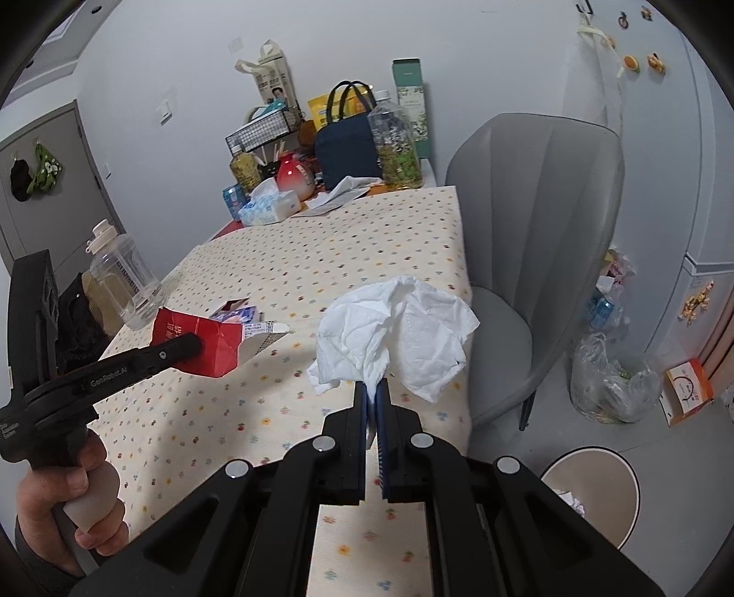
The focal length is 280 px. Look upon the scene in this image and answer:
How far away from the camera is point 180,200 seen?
1119mm

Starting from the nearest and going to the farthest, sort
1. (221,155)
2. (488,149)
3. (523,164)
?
1. (523,164)
2. (488,149)
3. (221,155)

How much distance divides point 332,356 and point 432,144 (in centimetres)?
95.7

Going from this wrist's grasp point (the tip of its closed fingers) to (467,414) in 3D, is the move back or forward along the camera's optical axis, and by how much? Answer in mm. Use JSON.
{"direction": "forward", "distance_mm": 76}

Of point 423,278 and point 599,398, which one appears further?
point 599,398

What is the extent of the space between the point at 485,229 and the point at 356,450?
0.677 meters

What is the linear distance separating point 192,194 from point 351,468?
4.807ft

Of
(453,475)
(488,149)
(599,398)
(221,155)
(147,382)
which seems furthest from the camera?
(221,155)

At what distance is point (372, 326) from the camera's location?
12.8 centimetres

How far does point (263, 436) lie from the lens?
0.205 m

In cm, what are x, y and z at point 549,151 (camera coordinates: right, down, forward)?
(37.0, -33.1, 41.0)

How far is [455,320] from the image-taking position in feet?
0.459

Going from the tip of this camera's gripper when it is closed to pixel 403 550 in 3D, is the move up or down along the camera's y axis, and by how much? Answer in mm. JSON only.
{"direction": "down", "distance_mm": 101}

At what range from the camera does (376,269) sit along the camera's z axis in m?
0.347

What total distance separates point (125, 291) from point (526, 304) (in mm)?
855

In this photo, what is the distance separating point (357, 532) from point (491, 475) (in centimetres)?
12.0

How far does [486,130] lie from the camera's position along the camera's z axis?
1.747ft

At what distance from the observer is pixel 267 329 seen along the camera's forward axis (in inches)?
8.13

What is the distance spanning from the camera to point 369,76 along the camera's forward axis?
2.283 feet

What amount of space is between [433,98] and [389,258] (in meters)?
0.763

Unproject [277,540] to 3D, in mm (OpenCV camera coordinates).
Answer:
(-19, 47, 43)

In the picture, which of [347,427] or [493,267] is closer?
[347,427]

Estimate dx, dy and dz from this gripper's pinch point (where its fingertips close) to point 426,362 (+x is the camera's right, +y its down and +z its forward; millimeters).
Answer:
(28, -14, 4)

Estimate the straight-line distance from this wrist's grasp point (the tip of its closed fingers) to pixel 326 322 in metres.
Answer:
0.040

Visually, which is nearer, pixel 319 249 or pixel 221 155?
pixel 319 249

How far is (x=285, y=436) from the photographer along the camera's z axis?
201 millimetres

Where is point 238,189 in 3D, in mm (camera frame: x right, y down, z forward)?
(-379, -369, 713)
